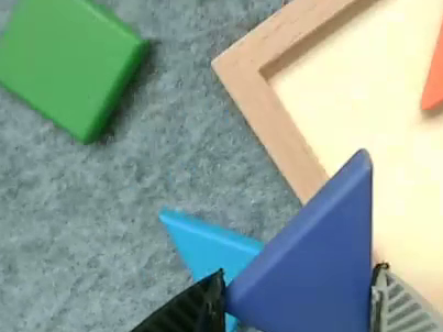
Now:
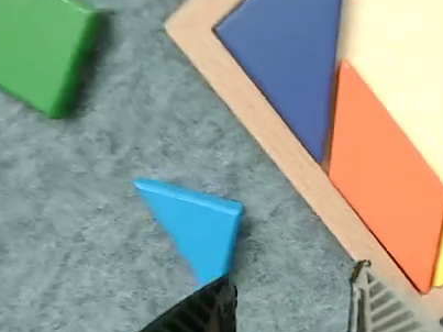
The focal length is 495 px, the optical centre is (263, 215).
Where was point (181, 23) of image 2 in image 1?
[229, 61]
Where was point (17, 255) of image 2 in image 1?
[26, 277]
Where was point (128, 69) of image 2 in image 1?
[166, 100]
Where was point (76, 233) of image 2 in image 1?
[90, 259]
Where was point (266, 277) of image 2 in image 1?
hidden
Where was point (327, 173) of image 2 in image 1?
hidden
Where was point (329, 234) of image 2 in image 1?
hidden
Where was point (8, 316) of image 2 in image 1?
out of view
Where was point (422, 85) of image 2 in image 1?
out of view
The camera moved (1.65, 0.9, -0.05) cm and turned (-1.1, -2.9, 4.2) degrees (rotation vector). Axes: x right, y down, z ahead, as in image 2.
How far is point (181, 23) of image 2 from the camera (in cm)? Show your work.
In image 1: (229, 61)
Lens distortion: small
Without the rotation = (229, 61) rotated by (1.1, 2.9, -4.2) degrees = (242, 53)
Disparity in x = 242 - 181 = 61 px
Pixels from centre = 242 - 263 = -21 px
Depth = (focal length * move right - pixels from centre * move ahead) / disparity = (495 * 1.65 - (-21) * (-0.05)) / 61 = (816.75 - 1.05) / 61 = 815.7 / 61 = 13.4 cm
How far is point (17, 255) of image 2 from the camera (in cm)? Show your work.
In image 1: (26, 277)
Lens distortion: small
Without the rotation = (26, 277) rotated by (1.1, 2.9, -4.2) degrees = (61, 282)
Disparity in x = 61 - 17 = 44 px
Pixels from centre = 61 - 263 = -202 px
Depth = (focal length * move right - pixels from centre * move ahead) / disparity = (495 * 1.65 - (-202) * (-0.05)) / 44 = (816.75 - 10.1) / 44 = 806.65 / 44 = 18.3 cm
